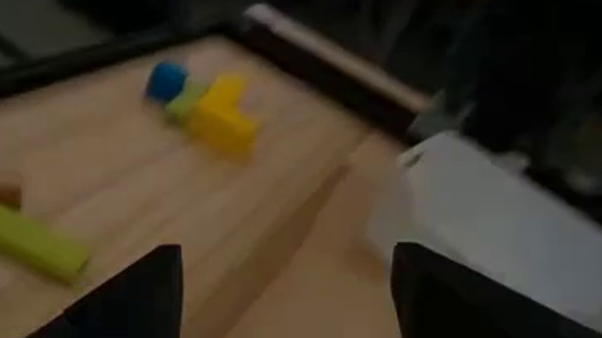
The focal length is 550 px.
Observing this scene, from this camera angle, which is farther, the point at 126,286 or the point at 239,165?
the point at 239,165

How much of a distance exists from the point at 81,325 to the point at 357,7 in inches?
139.91

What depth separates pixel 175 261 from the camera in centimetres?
9.6

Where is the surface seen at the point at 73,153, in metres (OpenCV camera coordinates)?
(-0.187, -0.012, 0.428)

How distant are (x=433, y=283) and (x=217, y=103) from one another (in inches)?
17.89

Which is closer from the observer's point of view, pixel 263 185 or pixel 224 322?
pixel 224 322

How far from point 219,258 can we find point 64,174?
137 millimetres

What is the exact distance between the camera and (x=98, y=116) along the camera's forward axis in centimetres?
48.3

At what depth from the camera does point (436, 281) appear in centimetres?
8.9

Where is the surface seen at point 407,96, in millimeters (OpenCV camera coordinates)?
(153, -105, 815)

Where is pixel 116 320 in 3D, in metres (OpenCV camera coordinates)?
(-0.024, 0.020, 0.069)

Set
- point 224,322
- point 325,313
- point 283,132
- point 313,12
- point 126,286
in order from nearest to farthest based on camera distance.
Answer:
1. point 126,286
2. point 224,322
3. point 325,313
4. point 283,132
5. point 313,12

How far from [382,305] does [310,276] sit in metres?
0.063

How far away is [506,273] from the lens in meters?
0.533

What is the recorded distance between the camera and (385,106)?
2.369ft

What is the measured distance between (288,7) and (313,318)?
10.585ft

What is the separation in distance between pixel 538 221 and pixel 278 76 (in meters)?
0.355

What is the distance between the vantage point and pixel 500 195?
1.750 ft

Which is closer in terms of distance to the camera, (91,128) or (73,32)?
(91,128)

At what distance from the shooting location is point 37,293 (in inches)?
12.38

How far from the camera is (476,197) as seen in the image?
0.541 m

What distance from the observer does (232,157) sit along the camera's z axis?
0.519 m

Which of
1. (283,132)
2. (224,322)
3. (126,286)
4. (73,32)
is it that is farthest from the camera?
(73,32)
